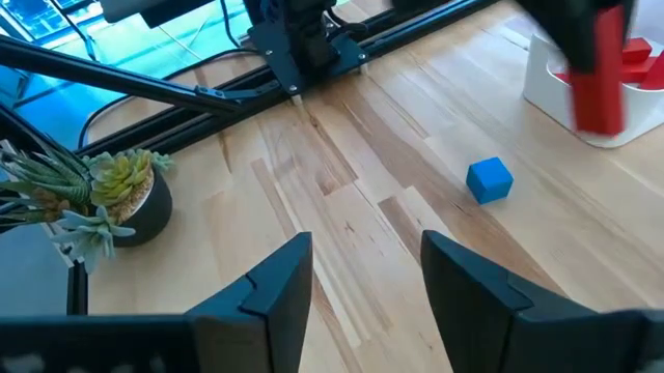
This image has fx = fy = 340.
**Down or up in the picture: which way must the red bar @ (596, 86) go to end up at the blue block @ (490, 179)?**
Down.

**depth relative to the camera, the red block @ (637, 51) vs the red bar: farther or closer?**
Farther.

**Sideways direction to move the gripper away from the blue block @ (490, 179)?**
Left.

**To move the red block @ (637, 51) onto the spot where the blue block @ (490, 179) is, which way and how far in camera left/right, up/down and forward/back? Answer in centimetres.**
18.9 cm to the left, 14.4 cm down and 5.4 cm back.

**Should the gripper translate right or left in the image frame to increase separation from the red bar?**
Left.

